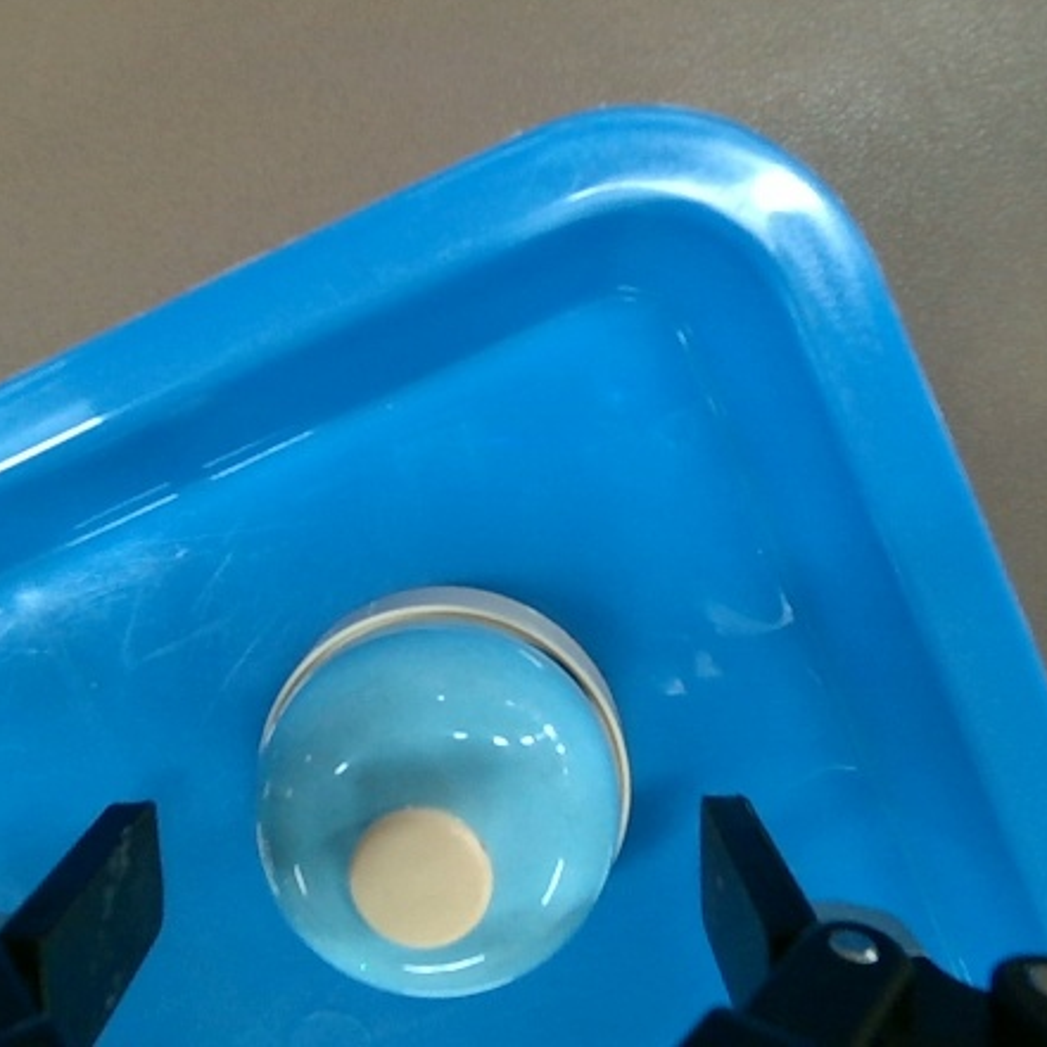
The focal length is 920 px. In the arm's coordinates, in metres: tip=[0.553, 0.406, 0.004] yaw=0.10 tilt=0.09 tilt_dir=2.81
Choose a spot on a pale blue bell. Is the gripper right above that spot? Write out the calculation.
Pale blue bell: at (438, 791)
Spot straight below the gripper: (429, 815)
Offset right in the picture ≈ 0.006 m
Offset up in the picture ≈ 0.018 m
Picture right, in the arm's axes = (cos(yaw), sin(yaw)) = (cos(0.10), sin(0.10)) = (0.995, 0.100)
Picture up, in the arm's axes = (-sin(yaw), cos(yaw)) = (-0.100, 0.995)
Move = offset right × picture right + offset up × picture up = 0.006 × (0.995, 0.100) + 0.018 × (-0.100, 0.995) = (0.004, 0.019) m
Target = tip + move = (0.553, 0.406) + (0.004, 0.019) = (0.557, 0.425) m
Length of the move = √(0.004² + 0.019²) = 0.019 m
Lined up (within 0.02 m)? 0.019 < 0.02, so yes
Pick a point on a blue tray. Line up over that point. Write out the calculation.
Blue tray: at (34, 549)
Spot straight below the gripper: (429, 815)
Offset right in the picture ≈ -0.072 m
Offset up in the picture ≈ 0.047 m
Picture right, in the arm's axes = (cos(yaw), sin(yaw)) = (cos(0.10), sin(0.10)) = (0.995, 0.100)
Picture up, in the arm's axes = (-sin(yaw), cos(yaw)) = (-0.100, 0.995)
Move = offset right × picture right + offset up × picture up = -0.072 × (0.995, 0.100) + 0.047 × (-0.100, 0.995) = (-0.076, 0.040) m
Target = tip + move = (0.553, 0.406) + (-0.076, 0.040) = (0.477, 0.446) m
Length of the move = √((-0.076)² + 0.040²) = 0.086 m
Already lined up (within 0.02 m)? 0.086 ≥ 0.02, so no
